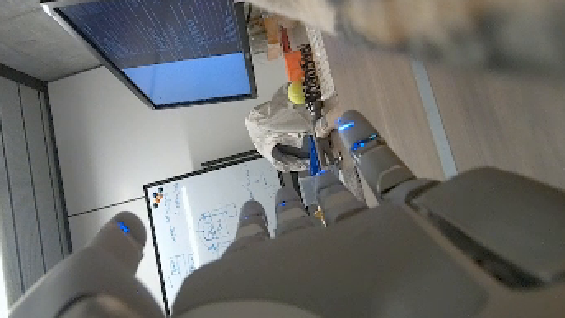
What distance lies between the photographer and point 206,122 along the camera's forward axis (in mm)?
2132

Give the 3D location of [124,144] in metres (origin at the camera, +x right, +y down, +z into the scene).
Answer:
(-0.977, -0.083, 2.108)

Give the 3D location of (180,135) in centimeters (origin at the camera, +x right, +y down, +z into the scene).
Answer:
(-62.4, -12.9, 212.2)

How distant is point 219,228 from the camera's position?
192.5 cm

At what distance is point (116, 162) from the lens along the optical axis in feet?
6.897

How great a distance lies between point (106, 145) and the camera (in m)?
2.102

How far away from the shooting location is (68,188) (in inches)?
82.34

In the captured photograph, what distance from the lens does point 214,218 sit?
1919 millimetres

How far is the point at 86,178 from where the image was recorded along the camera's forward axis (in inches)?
82.52

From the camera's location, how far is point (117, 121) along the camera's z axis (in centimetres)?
211.1

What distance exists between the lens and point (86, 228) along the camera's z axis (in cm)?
209.3

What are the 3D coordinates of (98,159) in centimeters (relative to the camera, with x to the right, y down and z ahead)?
(-114.5, 0.1, 209.9)
